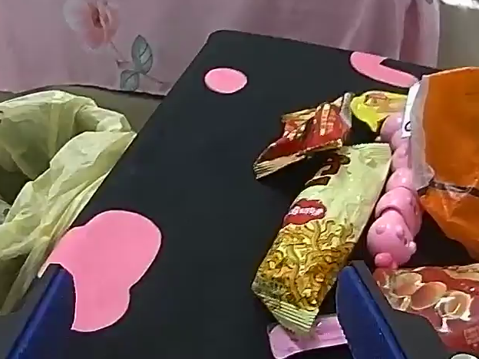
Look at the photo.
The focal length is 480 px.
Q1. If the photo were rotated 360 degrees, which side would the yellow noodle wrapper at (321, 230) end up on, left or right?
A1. Right.

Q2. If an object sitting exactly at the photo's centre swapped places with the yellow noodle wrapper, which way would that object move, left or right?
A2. Right.

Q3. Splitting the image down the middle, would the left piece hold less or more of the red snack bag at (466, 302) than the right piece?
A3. Less.

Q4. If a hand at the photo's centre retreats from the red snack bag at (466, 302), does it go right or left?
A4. Left.

